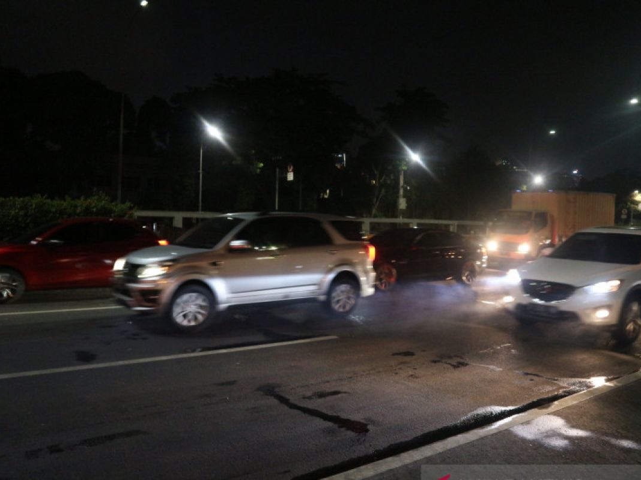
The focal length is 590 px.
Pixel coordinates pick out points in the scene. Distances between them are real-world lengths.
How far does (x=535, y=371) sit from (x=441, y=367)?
111cm

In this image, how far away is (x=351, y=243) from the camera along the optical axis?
10.5 meters

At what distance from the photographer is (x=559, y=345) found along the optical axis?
8.61 m

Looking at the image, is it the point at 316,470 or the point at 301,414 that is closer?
the point at 316,470

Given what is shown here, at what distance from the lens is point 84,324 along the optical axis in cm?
920

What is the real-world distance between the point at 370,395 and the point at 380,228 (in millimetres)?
25805

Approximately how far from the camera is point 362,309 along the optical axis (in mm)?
11263

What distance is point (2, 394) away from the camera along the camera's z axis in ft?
18.6

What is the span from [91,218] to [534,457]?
9995mm

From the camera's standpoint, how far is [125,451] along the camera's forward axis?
444cm

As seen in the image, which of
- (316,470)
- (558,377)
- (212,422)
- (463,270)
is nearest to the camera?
(316,470)

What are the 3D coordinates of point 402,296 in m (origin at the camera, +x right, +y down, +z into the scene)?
(1.85, 1.27, 13.48)

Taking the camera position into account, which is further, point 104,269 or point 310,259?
point 104,269

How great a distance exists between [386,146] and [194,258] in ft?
114

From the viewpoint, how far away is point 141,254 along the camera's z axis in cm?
888

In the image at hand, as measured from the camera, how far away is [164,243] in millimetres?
12157

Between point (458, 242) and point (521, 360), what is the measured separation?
8238 millimetres

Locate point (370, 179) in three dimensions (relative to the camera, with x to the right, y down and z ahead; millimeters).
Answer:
(3995, -4843, 47627)

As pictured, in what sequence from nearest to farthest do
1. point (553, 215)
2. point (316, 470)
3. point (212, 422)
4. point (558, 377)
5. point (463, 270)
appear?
point (316, 470) < point (212, 422) < point (558, 377) < point (463, 270) < point (553, 215)

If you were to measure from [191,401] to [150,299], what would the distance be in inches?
121

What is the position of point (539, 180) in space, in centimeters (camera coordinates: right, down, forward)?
(1601, -438, 4368)

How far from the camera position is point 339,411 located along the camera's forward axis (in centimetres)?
549

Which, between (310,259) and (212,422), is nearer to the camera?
(212,422)
